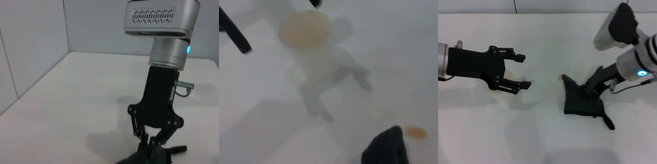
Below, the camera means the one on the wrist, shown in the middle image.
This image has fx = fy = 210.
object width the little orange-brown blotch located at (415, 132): 1.6 centimeters
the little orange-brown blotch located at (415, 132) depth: 26.6 centimeters
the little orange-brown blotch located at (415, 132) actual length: 2.6 centimeters
